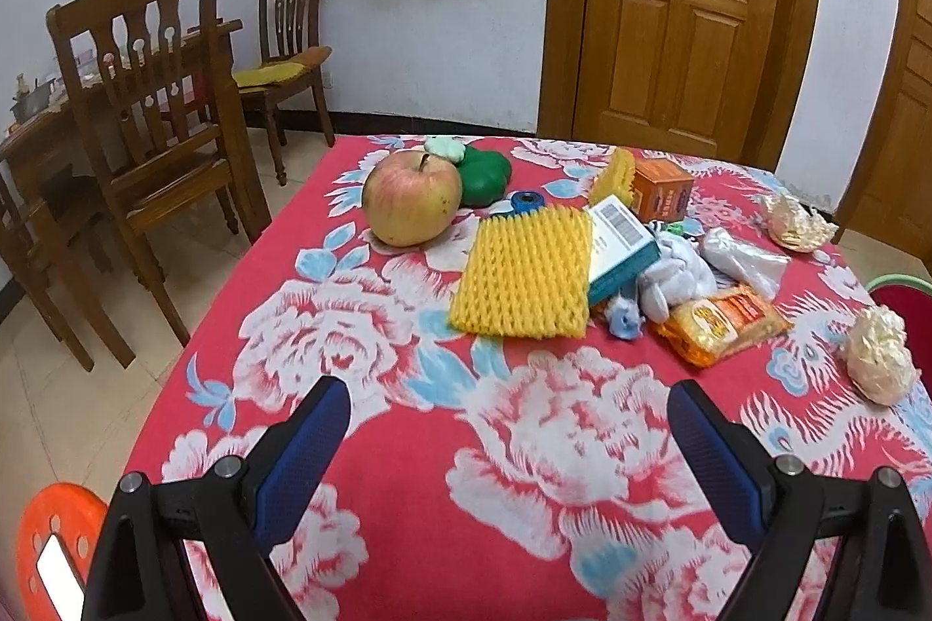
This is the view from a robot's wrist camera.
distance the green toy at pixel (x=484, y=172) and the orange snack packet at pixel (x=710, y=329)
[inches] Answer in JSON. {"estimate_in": 8.9}
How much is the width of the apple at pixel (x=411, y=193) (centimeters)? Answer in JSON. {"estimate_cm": 6.7}
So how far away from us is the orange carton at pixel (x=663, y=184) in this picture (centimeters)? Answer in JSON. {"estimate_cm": 31.1}
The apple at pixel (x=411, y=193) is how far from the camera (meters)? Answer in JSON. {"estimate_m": 0.259}
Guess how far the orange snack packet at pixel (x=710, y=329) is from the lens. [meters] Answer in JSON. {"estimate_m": 0.215}
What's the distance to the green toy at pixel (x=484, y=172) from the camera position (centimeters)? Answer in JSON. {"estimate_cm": 34.6}
